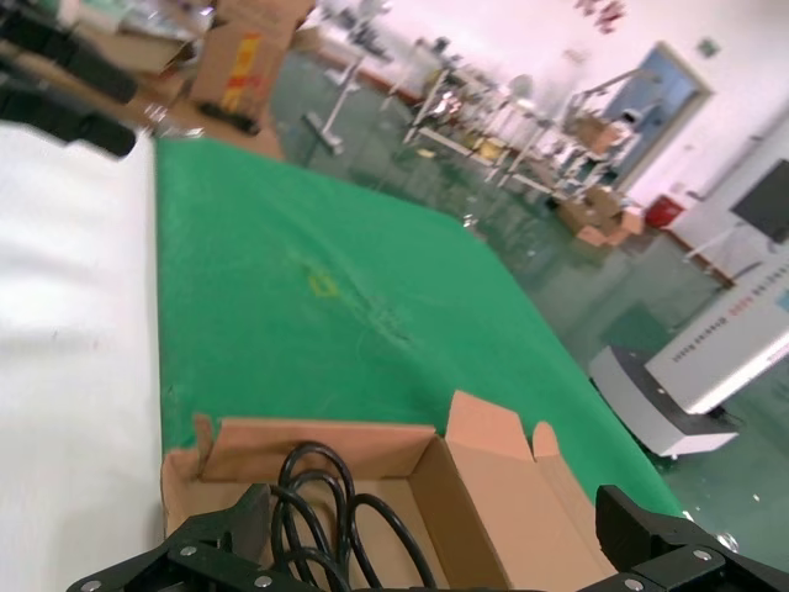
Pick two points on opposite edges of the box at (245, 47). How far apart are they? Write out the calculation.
Actual size ≈ 23.7 cm
Edge pixels: (206, 33), (281, 61)
Size in the image = √((281 − 206)² + (61 − 33)²) = 80 px
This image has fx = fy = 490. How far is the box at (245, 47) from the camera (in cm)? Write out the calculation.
Depth = focal length × actual size ÷ size in the image = 490 × 23.7 ÷ 80 = 145.2 cm
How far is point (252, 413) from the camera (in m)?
0.375
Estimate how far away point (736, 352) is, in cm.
195.3
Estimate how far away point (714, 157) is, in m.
5.793
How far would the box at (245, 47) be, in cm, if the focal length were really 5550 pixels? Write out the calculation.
Depth = focal length × actual size ÷ size in the image = 5550 × 23.7 ÷ 80 = 1644.2 cm
